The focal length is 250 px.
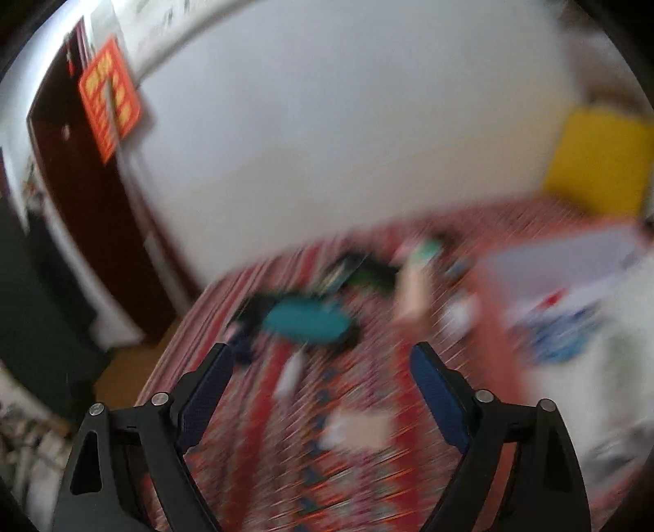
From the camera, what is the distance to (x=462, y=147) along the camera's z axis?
562mm

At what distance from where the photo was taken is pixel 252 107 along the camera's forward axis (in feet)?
1.930

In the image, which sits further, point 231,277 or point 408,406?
point 231,277

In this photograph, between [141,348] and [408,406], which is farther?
[141,348]

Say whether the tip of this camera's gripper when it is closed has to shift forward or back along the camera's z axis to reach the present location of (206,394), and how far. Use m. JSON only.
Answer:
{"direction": "back", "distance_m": 0.052}

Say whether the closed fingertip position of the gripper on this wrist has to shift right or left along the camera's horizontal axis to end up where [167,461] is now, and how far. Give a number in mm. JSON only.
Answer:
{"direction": "left", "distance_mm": 40}

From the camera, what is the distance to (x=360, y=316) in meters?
0.434

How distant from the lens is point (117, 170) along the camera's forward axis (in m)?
0.721

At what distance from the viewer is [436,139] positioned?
1.860ft

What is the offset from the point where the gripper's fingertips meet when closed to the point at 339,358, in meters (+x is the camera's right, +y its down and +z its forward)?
(0.027, 0.090, 0.250)

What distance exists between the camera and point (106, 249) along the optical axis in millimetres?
1166

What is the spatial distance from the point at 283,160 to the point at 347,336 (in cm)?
55.3

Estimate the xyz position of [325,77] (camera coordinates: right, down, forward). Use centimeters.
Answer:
(1.2, -53.4, 51.5)

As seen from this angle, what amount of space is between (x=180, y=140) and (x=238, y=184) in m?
0.279

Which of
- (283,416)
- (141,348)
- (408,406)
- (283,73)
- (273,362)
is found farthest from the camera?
(141,348)

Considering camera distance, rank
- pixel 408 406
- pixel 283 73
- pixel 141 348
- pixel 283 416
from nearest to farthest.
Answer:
pixel 408 406 → pixel 283 416 → pixel 283 73 → pixel 141 348

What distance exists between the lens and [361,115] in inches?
22.43

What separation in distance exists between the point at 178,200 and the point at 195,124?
0.991 ft

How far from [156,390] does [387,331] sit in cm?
53.8

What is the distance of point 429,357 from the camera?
94 mm

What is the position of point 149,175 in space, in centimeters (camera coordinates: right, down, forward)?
(-66.2, -39.1, 74.5)

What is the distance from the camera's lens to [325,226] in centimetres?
79.0

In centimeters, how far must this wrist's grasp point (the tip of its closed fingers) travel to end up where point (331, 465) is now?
22.2

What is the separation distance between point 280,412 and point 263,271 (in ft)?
1.511

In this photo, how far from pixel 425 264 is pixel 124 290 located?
1.802 metres

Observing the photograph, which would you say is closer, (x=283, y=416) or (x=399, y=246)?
(x=283, y=416)

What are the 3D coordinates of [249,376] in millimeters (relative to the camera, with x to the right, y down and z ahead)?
(-128, 177, 411)
